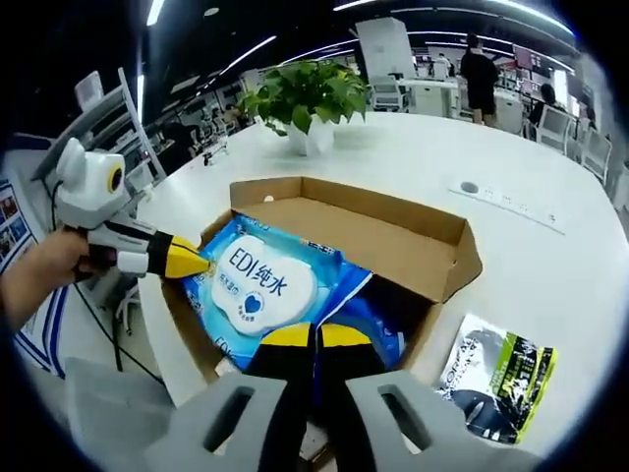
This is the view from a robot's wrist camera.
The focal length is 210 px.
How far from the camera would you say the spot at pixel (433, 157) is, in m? The camera is 0.437 m from the spot at pixel (433, 157).
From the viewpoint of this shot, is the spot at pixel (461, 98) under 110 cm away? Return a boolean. false
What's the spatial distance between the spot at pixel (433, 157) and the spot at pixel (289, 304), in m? ~0.499 m
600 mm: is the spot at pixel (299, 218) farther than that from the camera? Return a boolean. false
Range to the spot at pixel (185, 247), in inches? That's 7.5 in.
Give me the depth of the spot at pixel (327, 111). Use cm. The depth is 47.0 cm.
